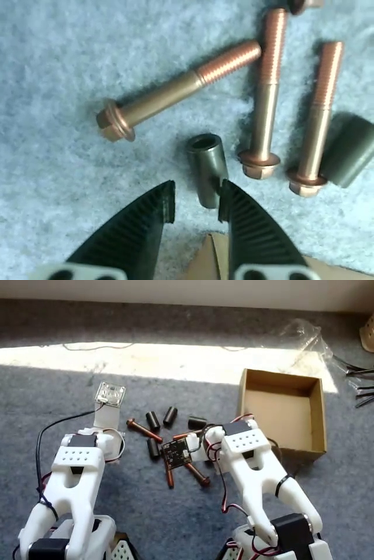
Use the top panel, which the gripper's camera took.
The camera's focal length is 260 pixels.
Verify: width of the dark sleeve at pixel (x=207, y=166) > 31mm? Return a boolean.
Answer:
false
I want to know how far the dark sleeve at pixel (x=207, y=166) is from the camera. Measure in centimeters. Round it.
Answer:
Approximately 12cm.
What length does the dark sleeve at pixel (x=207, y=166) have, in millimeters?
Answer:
I'd put the dark sleeve at pixel (x=207, y=166) at 38mm.
